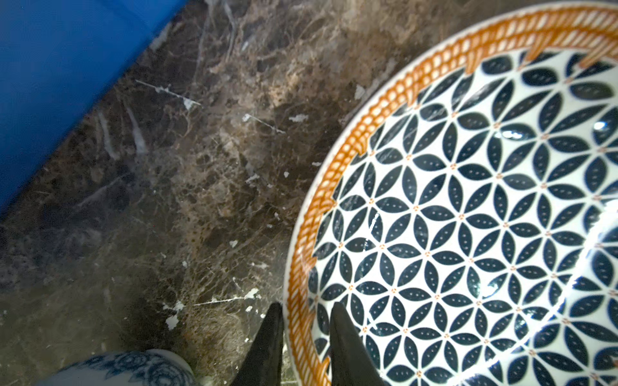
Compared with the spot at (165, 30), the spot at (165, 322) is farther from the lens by 32 mm.
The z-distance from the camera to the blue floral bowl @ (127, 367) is 105 mm.
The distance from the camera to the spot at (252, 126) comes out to 121 mm.
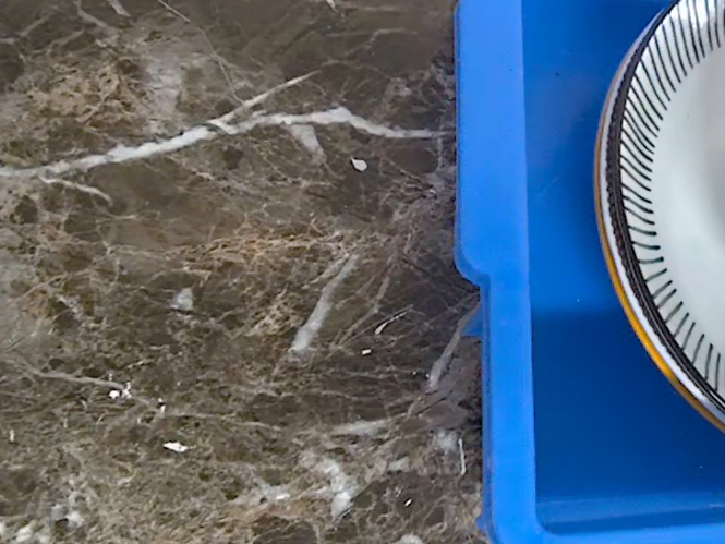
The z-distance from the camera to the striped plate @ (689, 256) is 266 mm.
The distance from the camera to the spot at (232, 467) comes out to 287 mm.
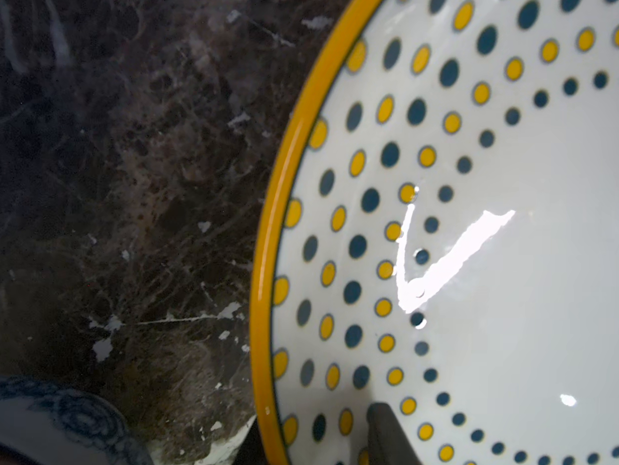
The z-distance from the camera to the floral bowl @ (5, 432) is 90 mm.
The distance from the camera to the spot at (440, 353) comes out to 103 mm.
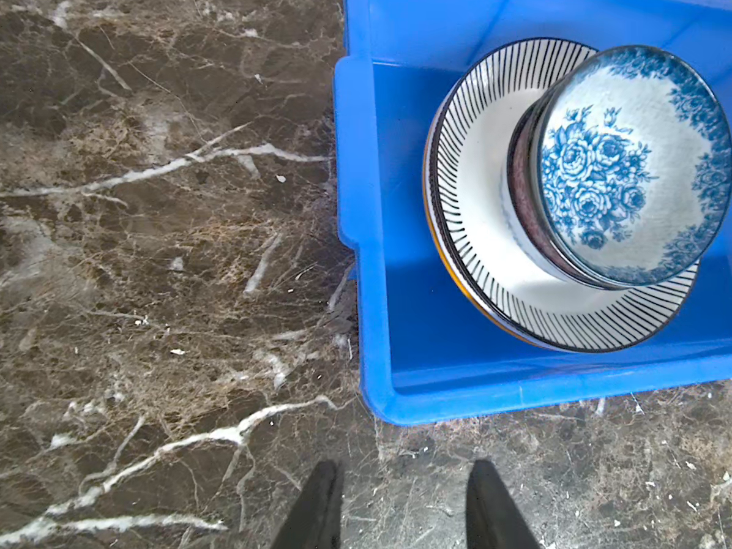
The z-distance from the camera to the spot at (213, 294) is 270 mm.
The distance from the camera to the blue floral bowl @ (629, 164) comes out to 242 mm.
